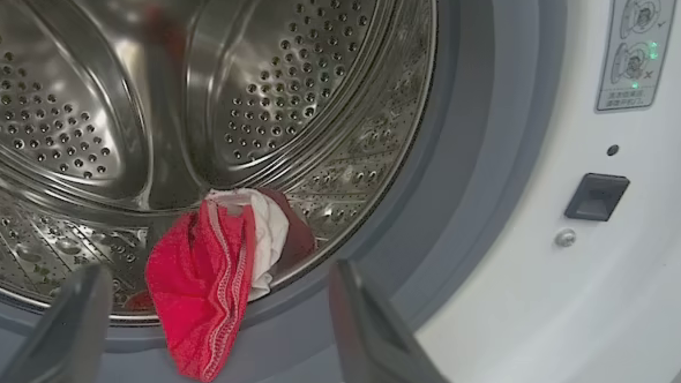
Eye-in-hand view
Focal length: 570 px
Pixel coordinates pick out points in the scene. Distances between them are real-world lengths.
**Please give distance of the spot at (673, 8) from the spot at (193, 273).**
25.1 centimeters

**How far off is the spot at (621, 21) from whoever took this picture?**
22.4 centimeters

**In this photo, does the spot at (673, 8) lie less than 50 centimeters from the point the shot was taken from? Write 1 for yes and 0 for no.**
1

